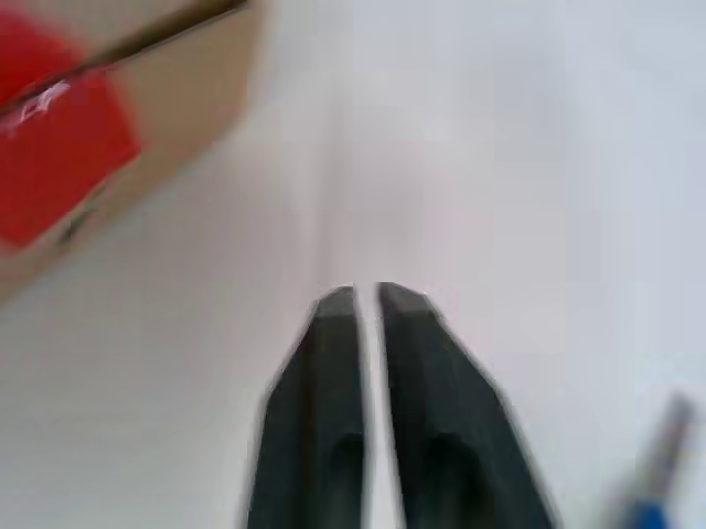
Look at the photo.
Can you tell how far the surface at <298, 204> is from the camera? 15.9 cm
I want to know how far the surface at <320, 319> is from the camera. 8.0 cm
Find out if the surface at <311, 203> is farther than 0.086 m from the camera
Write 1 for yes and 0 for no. 1
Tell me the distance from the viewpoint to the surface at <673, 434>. 15.4 cm
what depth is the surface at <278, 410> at 6.7 cm
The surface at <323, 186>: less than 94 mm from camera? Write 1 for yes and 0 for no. 0
